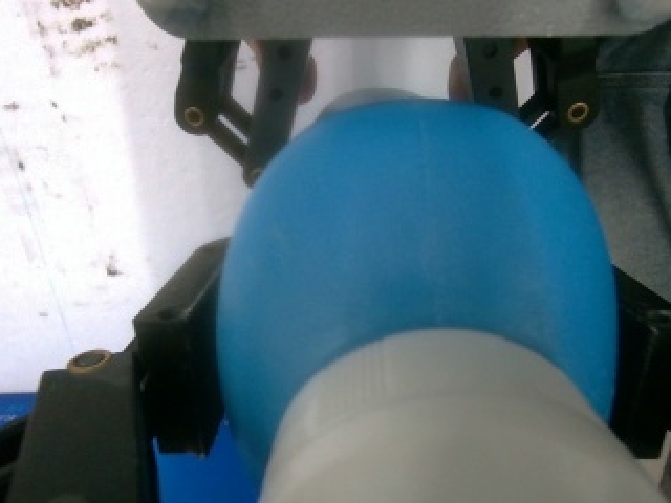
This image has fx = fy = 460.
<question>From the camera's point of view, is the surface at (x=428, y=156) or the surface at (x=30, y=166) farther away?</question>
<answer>surface at (x=30, y=166)</answer>
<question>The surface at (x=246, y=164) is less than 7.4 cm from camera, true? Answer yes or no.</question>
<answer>No.</answer>
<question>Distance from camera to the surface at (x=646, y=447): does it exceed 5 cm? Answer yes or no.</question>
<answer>Yes.</answer>
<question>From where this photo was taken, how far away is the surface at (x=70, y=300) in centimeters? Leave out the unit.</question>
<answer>28.6</answer>
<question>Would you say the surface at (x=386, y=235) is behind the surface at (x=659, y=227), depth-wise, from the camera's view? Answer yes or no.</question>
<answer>No.</answer>
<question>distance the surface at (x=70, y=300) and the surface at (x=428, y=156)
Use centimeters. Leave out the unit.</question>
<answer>28.7</answer>
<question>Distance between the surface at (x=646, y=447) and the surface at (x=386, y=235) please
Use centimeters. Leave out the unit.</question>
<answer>5.7</answer>
